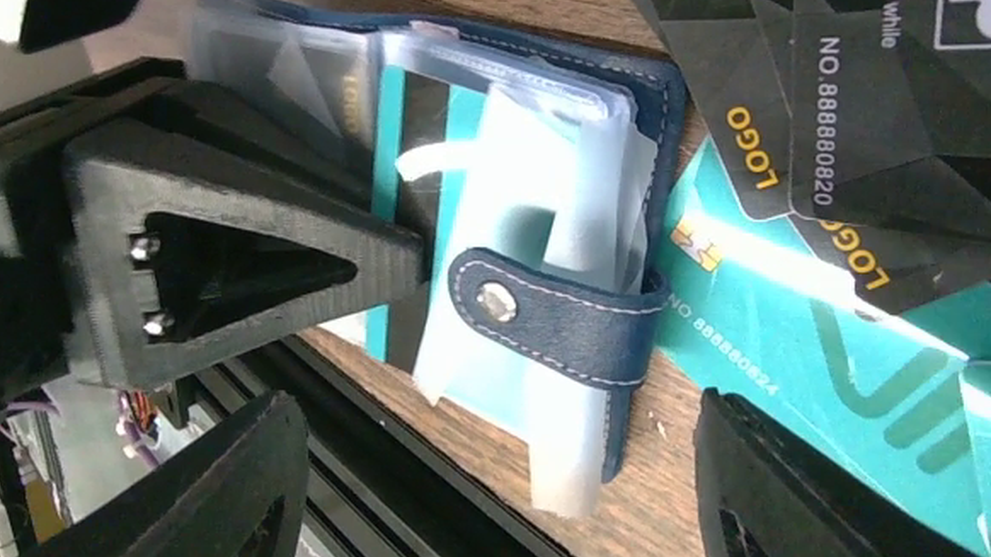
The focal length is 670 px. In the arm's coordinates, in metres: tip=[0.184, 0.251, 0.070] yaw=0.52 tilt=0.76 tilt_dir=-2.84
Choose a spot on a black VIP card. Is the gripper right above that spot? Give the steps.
Black VIP card: at (915, 51)
Spot straight below the gripper: (667, 321)
Gap right in the image ~ 0.032 m
Gap up in the image ~ 0.052 m
Image right, in the arm's axes = (cos(yaw), sin(yaw)) = (cos(0.52), sin(0.52)) = (0.868, 0.497)
Image up, in the arm's axes = (-sin(yaw), cos(yaw)) = (-0.497, 0.868)
Move = gap right * image right + gap up * image up = 0.032 * (0.868, 0.497) + 0.052 * (-0.497, 0.868) = (0.002, 0.061) m
Target = tip + move = (0.184, 0.251) + (0.002, 0.061) = (0.186, 0.312) m
Length of the move = sqrt(0.002**2 + 0.061**2) = 0.061 m
Lined up (within 0.02 m)? 0.061 >= 0.02, so no
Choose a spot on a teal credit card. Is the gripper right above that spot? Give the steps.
Teal credit card: at (920, 401)
Spot straight below the gripper: (667, 321)
Gap right in the image ~ 0.041 m
Gap up in the image ~ -0.005 m
Image right, in the arm's axes = (cos(yaw), sin(yaw)) = (cos(0.52), sin(0.52)) = (0.868, 0.497)
Image up, in the arm's axes = (-sin(yaw), cos(yaw)) = (-0.497, 0.868)
Move = gap right * image right + gap up * image up = 0.041 * (0.868, 0.497) + (-0.005) * (-0.497, 0.868) = (0.038, 0.016) m
Target = tip + move = (0.184, 0.251) + (0.038, 0.016) = (0.222, 0.267) m
Length of the move = sqrt(0.038**2 + 0.016**2) = 0.041 m
Lined up (within 0.02 m)? 0.041 >= 0.02, so no
